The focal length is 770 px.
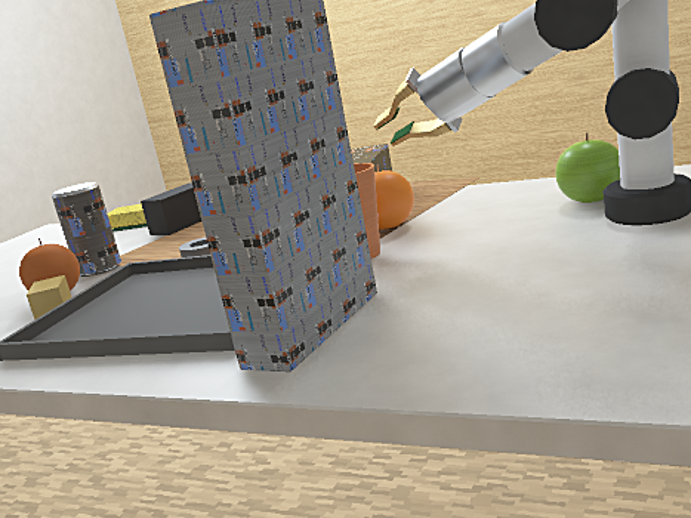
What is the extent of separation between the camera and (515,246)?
84.6 centimetres

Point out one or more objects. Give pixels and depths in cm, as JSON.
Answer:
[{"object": "box", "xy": [172, 210], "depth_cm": 124.1}, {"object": "tray", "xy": [132, 311], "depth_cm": 86.9}, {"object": "can", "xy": [88, 228], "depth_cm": 105.6}]

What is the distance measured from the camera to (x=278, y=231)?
0.626 meters

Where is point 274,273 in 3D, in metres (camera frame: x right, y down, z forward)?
(-0.058, 0.012, 0.618)

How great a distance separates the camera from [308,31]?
2.226 feet

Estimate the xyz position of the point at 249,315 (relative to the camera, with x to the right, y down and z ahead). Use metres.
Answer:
(-0.080, 0.048, 0.634)

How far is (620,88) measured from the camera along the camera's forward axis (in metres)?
0.801

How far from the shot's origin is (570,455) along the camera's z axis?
19.40 inches

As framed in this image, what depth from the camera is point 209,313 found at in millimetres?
811

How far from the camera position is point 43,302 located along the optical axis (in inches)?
36.20

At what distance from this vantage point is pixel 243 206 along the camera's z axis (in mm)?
598
